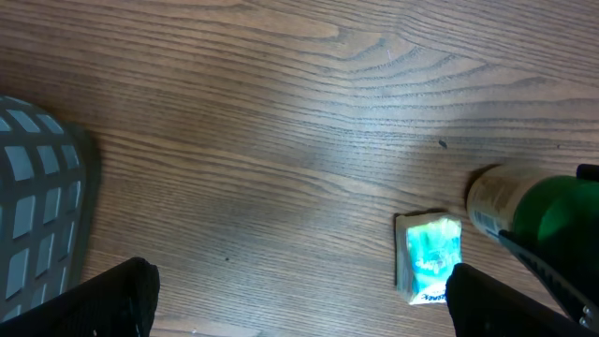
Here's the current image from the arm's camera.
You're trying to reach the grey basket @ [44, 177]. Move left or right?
left
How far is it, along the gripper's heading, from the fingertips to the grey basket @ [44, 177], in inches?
3.4
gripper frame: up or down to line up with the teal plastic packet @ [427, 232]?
down
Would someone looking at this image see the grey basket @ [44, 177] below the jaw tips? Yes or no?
No
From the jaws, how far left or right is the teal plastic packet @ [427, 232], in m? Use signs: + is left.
-0.104
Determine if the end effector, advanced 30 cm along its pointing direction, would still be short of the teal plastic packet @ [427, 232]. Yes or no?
No
